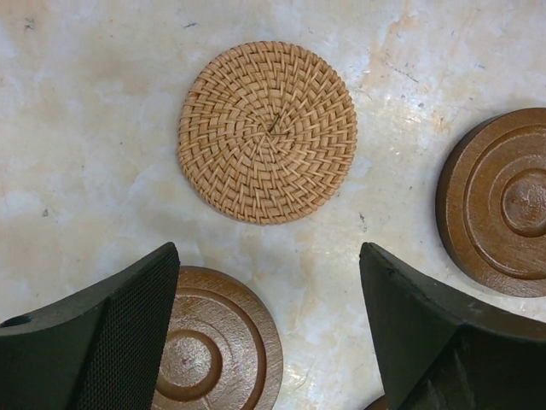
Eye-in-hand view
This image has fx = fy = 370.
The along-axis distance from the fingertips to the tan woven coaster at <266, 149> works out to 7 cm.
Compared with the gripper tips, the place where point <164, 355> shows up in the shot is lower.
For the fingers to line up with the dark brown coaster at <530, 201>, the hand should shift 15 cm right.
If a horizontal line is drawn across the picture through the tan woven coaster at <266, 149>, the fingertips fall below it.
